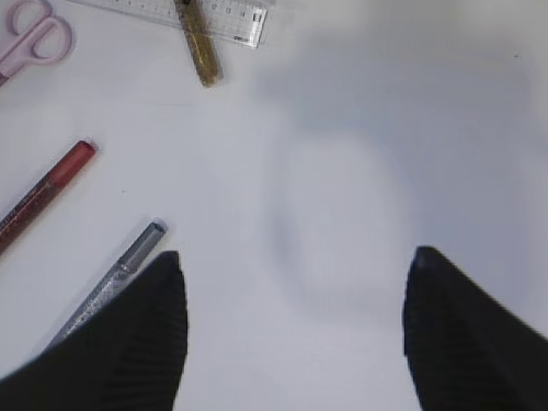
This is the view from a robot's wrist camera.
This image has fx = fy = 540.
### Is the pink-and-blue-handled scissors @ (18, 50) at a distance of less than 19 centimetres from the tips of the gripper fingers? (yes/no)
No

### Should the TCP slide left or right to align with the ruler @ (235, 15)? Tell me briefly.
The ruler @ (235, 15)? left.

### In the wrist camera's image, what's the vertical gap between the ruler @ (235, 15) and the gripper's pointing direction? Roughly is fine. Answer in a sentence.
I'd say 1 centimetre up.

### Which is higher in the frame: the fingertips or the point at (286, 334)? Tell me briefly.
The fingertips are higher in the frame.

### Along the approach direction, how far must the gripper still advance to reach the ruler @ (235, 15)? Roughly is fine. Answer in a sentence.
It's 25 centimetres.

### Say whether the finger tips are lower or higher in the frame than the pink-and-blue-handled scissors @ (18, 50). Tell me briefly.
In the frame, the finger tips appear lower than the pink-and-blue-handled scissors @ (18, 50).

